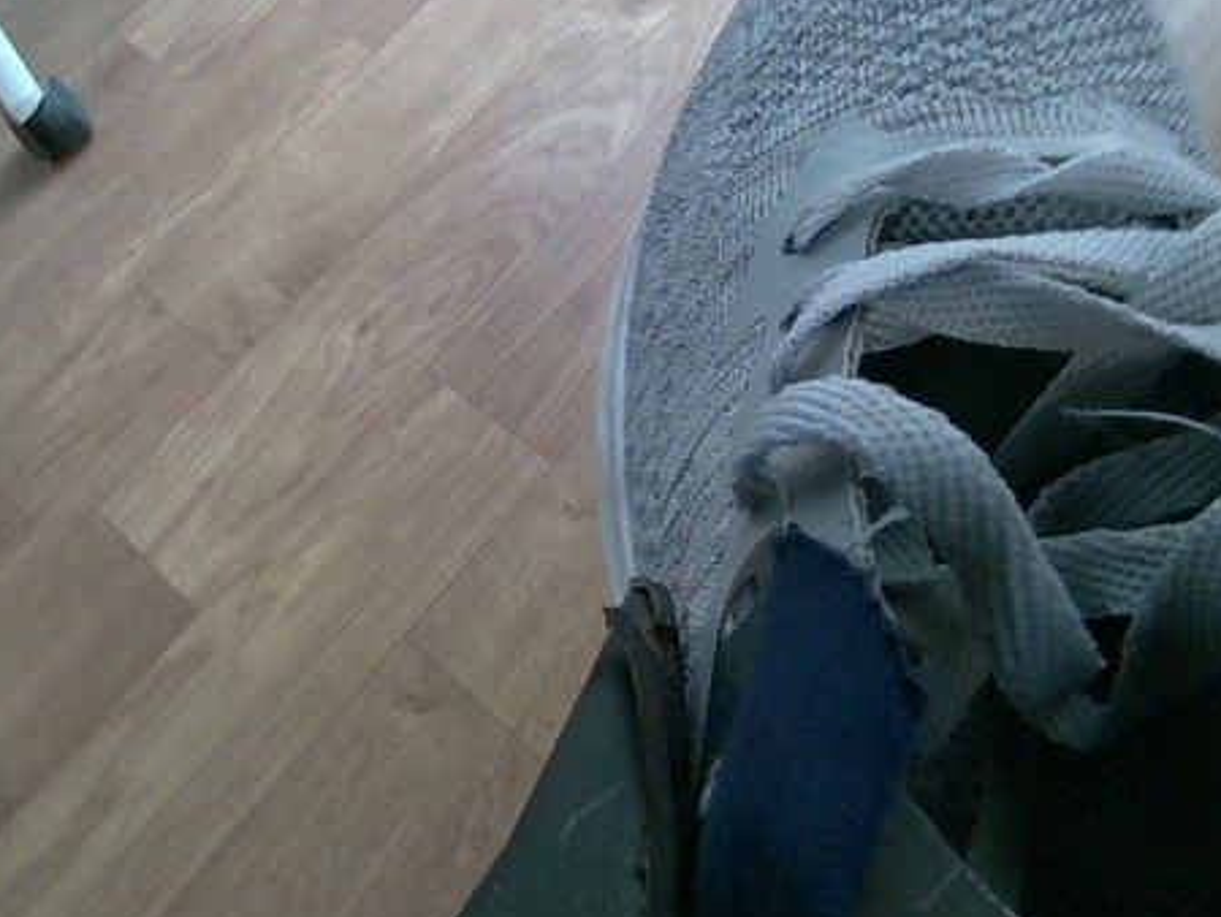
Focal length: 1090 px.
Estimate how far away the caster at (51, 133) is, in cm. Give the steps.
Real span ~ 5.3 cm
Endpoints: (38, 155), (75, 98)
Span in pixels = sqrt((75 - 38)**2 + (155 - 98)**2) = 68 px
Distance from the camera = focal length * real span / span in pixels = 1090 * 5.3 / 68 = 85.0 cm
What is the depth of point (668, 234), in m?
0.15
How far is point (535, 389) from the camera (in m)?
0.67
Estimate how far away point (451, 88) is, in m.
0.80
